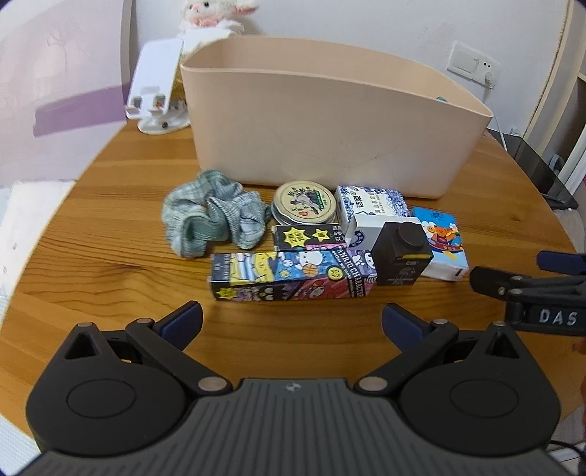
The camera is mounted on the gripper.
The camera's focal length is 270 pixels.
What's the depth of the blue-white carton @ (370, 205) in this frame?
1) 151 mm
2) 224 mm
2
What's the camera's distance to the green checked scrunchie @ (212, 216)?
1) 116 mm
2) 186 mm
2
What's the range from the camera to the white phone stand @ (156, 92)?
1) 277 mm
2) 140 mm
1
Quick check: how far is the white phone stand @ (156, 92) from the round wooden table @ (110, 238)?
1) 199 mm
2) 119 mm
1
